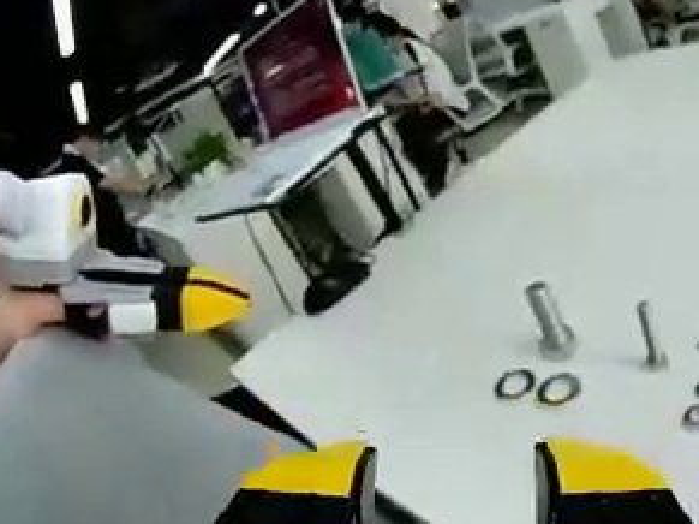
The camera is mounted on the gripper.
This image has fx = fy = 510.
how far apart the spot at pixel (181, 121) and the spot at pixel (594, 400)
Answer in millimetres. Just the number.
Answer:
4785
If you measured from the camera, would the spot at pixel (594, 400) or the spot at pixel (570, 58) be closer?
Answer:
spot at pixel (594, 400)
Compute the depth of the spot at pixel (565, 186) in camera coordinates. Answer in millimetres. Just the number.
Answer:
651
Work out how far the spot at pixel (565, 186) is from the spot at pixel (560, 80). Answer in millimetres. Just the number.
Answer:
3315
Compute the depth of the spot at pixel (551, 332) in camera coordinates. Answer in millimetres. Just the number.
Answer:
383
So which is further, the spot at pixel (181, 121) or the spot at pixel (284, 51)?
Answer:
spot at pixel (181, 121)
